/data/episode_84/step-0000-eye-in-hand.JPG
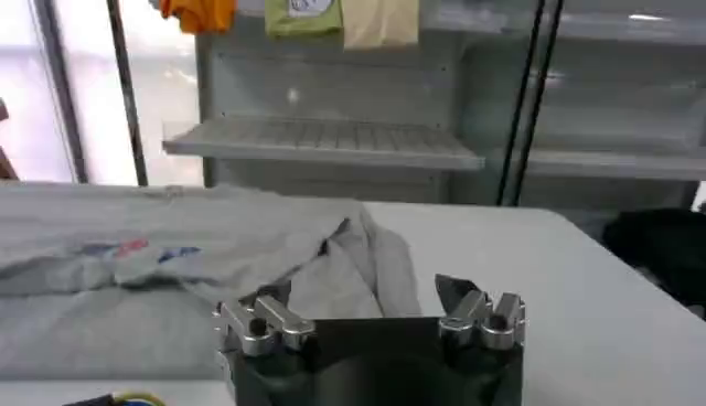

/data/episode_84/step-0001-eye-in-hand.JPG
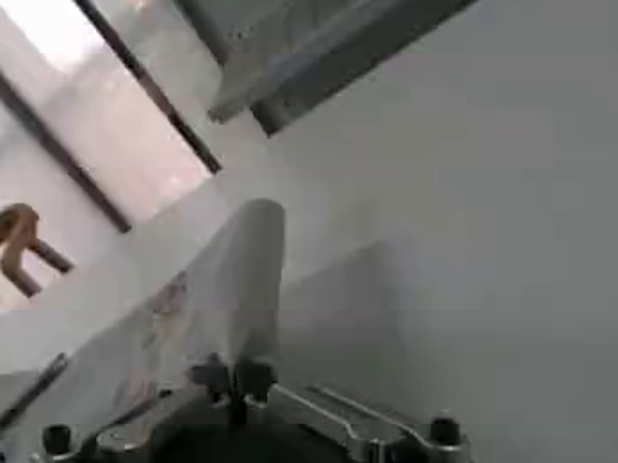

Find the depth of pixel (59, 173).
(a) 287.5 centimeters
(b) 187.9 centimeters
(b)
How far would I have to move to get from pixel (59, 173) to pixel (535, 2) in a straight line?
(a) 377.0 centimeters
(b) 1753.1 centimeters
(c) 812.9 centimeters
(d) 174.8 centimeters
(d)
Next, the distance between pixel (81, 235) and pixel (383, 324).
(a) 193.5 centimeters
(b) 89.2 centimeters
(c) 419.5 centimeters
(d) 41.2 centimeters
(a)
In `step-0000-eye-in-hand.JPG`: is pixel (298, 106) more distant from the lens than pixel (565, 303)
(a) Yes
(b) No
(a)
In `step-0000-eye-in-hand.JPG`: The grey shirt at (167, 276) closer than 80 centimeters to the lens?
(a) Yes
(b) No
(a)
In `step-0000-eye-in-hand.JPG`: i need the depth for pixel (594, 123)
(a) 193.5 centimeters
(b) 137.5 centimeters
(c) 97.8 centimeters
(b)
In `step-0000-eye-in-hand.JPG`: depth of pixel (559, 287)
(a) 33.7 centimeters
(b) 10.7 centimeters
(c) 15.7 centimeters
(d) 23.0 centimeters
(a)
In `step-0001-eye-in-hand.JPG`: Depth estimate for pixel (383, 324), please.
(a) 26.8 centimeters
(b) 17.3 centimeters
(a)
